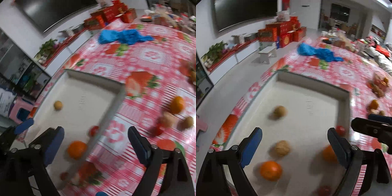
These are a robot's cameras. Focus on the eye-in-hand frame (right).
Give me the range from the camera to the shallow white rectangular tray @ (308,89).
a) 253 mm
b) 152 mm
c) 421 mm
a) 253 mm
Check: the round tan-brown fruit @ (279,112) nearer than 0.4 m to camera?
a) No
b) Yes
b) Yes
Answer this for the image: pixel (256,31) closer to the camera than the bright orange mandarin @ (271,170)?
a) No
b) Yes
a) No
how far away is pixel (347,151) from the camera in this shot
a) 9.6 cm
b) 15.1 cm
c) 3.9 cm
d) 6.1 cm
d) 6.1 cm
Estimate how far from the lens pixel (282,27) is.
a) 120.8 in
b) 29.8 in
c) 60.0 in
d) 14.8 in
c) 60.0 in
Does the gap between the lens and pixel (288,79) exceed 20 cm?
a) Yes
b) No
a) Yes
